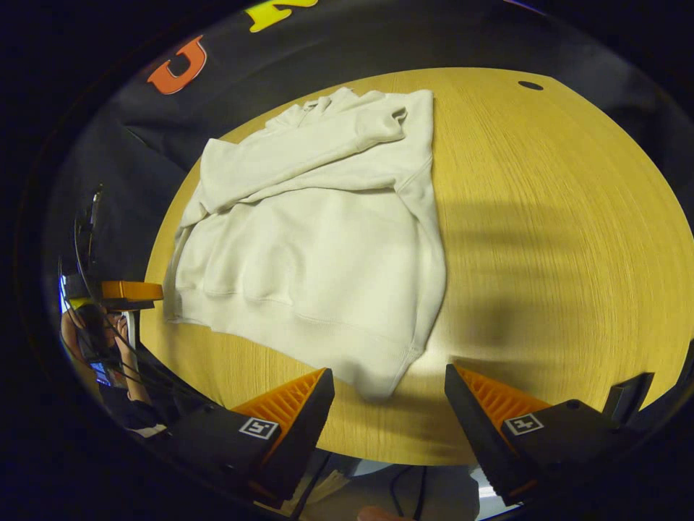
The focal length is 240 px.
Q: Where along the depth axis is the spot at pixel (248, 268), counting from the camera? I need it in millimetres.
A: About 222 millimetres from the camera.
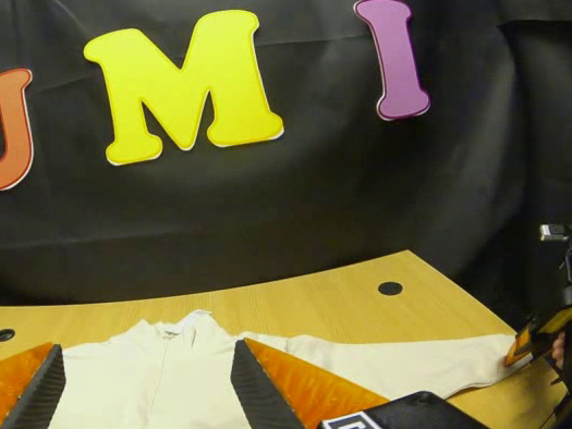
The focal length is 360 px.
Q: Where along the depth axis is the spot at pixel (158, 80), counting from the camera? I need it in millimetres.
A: About 566 millimetres from the camera.
